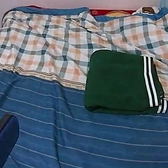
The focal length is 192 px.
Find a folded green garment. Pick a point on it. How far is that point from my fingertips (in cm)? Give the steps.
Where the fingertips would meet: at (94, 109), depth ≈ 13.1 cm
Folded green garment: at (121, 87), depth ≈ 72.2 cm
Forward = object depth - fingertip depth = 72.2 - 13.1 = 59.1 cm
Right of the fingertips ≈ 10.3 cm
Down from the fingertips ≈ 7.3 cm
Distance = √(forward² + right² + down²) = √(59.1² + 10.3² + 7.3²) = 60.4 cm
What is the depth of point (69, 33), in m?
1.028
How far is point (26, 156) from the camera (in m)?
0.588
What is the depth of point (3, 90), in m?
0.761
